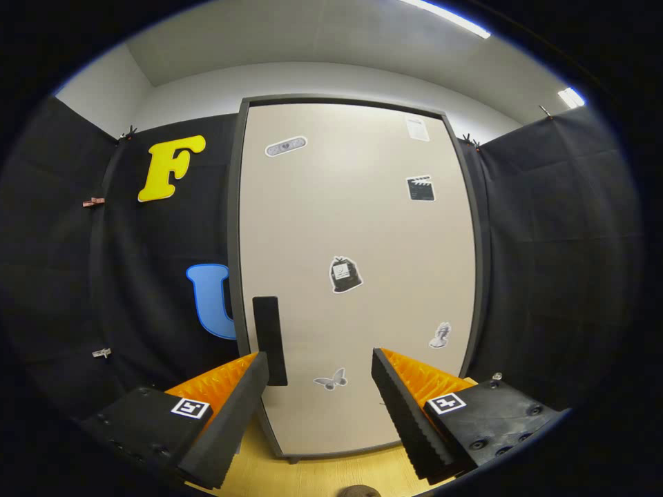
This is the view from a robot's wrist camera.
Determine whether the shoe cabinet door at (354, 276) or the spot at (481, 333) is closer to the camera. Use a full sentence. Between the shoe cabinet door at (354, 276) and the spot at (481, 333), the lens is nearest to the shoe cabinet door at (354, 276).
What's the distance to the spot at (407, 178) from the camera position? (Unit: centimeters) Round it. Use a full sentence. From the lens, the spot at (407, 178) is about 31 centimeters away.
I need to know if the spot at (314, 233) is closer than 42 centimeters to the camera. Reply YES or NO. YES
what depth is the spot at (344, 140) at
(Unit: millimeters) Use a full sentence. From the lens, the spot at (344, 140) is about 302 millimeters away.
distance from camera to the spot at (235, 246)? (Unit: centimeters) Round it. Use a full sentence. The spot at (235, 246) is at a depth of 27 centimeters.
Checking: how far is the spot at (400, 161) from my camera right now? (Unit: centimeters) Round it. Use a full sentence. The distance between the lens and the spot at (400, 161) is 31 centimeters.
